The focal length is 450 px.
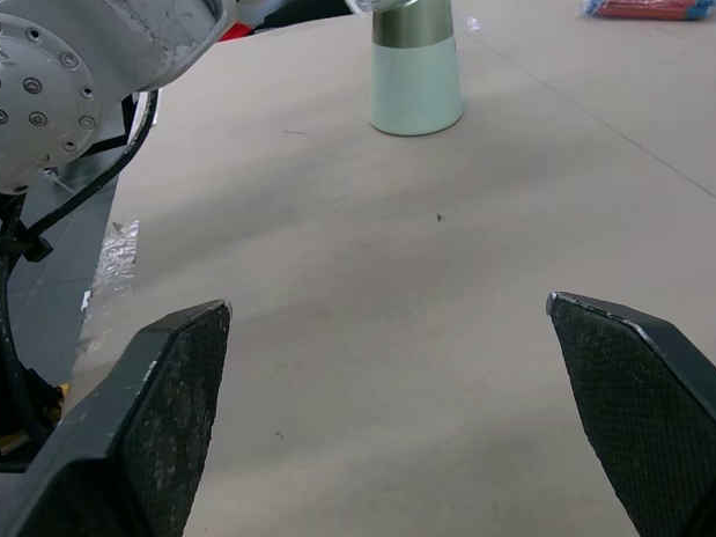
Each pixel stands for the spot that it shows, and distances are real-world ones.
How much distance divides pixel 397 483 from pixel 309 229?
0.17 metres

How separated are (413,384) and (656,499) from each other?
13.7cm

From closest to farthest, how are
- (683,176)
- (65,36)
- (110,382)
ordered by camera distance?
(110,382), (65,36), (683,176)

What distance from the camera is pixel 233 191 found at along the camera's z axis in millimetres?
334

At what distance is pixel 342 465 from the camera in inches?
7.06

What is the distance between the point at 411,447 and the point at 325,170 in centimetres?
21.9

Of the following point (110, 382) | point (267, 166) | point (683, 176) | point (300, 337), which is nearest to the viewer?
point (110, 382)

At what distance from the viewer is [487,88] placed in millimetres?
409

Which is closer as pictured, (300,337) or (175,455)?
(175,455)

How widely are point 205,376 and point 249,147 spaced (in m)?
0.33

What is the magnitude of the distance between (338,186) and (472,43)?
28.9 cm

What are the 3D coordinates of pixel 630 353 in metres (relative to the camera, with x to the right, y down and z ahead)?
(0.044, 0.014, 0.073)

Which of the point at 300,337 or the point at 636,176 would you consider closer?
the point at 300,337

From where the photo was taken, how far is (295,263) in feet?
0.88

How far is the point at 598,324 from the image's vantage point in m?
0.08

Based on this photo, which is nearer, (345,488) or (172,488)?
(172,488)

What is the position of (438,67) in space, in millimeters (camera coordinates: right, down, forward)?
(61, -151, 340)

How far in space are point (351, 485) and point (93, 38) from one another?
198mm

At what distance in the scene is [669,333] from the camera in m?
0.07

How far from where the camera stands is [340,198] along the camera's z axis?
12.27 inches

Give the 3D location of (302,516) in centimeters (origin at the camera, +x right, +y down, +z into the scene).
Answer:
(-2.1, 9.3, 16.8)

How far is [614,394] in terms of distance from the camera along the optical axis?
7.8 cm

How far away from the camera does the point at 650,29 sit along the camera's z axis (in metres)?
0.47
